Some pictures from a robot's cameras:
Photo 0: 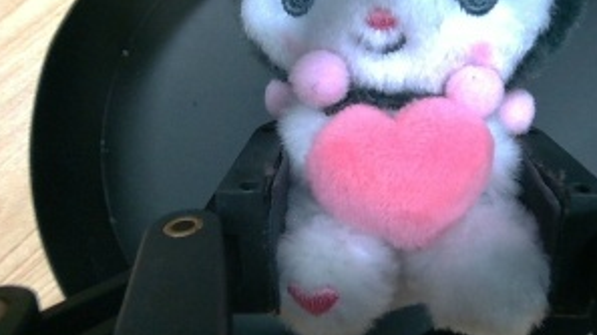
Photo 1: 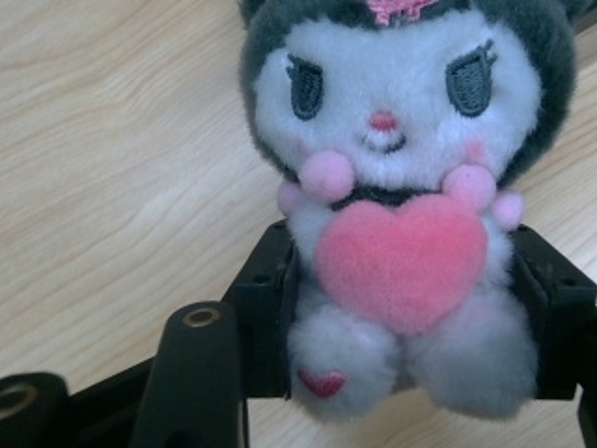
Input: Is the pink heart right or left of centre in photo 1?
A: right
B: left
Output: A
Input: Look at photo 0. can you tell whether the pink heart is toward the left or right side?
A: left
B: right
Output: B
